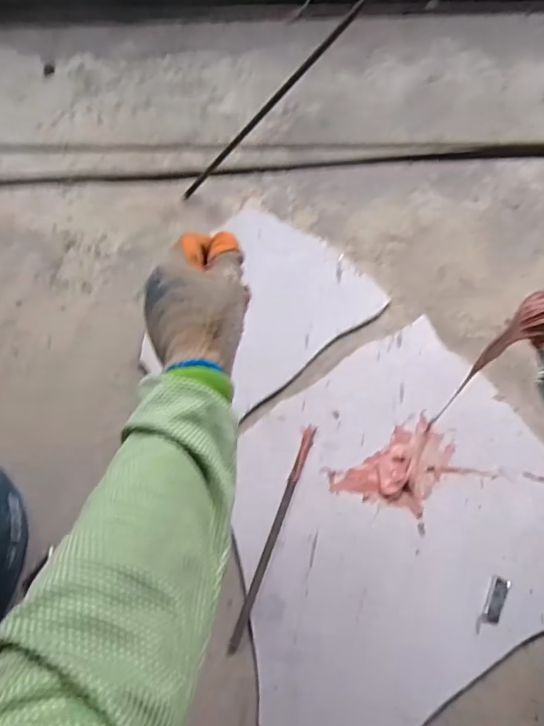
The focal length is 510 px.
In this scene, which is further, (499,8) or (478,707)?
(499,8)

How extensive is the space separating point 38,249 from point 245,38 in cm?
58.5

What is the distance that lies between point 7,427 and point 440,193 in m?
0.74

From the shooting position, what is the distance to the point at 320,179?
86.3 cm

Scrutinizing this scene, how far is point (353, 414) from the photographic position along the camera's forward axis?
27.14 inches

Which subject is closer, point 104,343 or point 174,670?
point 174,670

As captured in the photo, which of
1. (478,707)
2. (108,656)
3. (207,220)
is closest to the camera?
(108,656)

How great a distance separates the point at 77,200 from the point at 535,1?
97.6 centimetres

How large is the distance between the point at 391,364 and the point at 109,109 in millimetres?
687

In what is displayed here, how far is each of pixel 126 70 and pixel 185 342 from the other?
0.81 meters

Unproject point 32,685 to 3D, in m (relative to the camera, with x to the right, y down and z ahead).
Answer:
(-0.105, 0.141, 0.221)

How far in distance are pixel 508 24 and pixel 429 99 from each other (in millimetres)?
273

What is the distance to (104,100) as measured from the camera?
0.93 meters

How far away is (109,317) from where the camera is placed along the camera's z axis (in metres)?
0.77

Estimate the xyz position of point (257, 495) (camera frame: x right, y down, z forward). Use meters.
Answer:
(-0.019, 0.168, 0.644)

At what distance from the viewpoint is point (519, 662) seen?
0.58m

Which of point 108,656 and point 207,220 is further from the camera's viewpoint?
point 207,220

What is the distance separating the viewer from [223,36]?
99.6 cm

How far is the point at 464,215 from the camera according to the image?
32.29 inches

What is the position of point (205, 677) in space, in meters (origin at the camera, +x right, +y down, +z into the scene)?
(-0.074, 0.353, 0.568)

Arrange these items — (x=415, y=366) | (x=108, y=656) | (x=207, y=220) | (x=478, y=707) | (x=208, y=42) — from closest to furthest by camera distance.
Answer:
(x=108, y=656) < (x=478, y=707) < (x=415, y=366) < (x=207, y=220) < (x=208, y=42)

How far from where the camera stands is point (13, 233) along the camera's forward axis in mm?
833

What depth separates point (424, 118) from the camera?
0.89 metres
